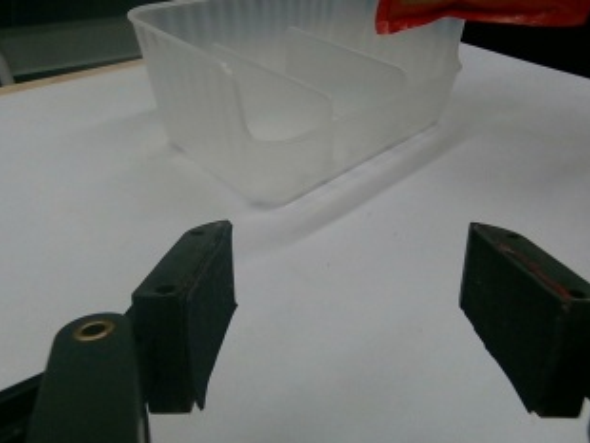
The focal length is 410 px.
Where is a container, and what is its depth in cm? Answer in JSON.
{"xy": [292, 92], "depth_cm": 27.4}
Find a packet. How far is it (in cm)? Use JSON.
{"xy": [570, 18], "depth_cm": 28.9}
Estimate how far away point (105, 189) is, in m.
0.276
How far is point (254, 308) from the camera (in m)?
0.208
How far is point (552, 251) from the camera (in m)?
0.252
